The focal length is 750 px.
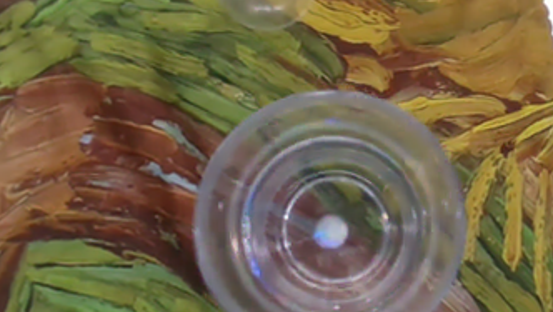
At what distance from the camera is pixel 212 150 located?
0.391m

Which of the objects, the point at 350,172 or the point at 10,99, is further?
the point at 10,99

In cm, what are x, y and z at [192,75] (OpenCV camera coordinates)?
(-4.2, -4.0, 39.4)

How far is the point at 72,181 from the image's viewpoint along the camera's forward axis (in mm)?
394

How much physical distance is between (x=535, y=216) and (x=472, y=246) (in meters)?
0.036

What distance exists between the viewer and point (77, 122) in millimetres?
398

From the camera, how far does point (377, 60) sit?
0.386 m

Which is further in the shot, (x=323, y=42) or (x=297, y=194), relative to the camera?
(x=323, y=42)

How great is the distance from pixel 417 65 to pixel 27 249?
0.214m

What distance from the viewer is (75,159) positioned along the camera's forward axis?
395mm

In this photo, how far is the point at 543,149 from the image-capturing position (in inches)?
14.64

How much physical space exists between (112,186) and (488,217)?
0.190 m

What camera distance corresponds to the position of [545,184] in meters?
0.371

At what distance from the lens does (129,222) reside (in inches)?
15.30

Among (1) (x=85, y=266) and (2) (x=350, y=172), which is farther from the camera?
(1) (x=85, y=266)

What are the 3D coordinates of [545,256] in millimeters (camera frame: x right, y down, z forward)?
(136, 51, 367)

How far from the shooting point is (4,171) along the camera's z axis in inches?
15.64

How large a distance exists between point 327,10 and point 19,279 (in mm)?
203

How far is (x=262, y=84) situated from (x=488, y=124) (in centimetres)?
11.8

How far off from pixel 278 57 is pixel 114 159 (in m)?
0.097

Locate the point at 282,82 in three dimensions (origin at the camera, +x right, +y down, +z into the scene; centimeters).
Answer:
(0.3, -3.7, 38.9)
